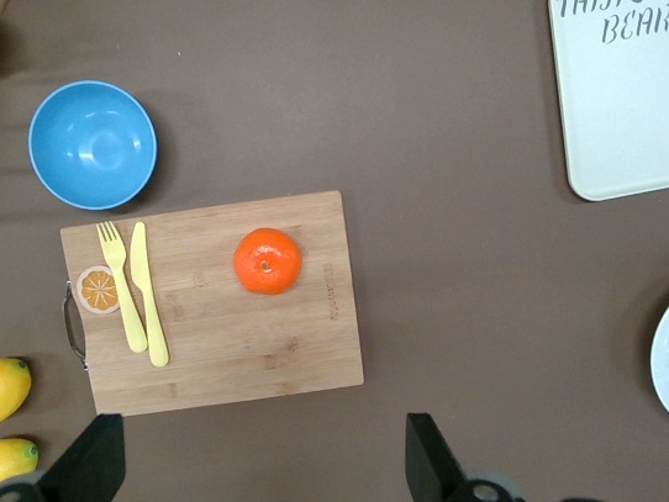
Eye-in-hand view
In reality, the orange at pixel 265,262 is 7cm wide.
The straight-line distance between the cutting board at pixel 241,345 and the orange at pixel 265,262 is 13cm.
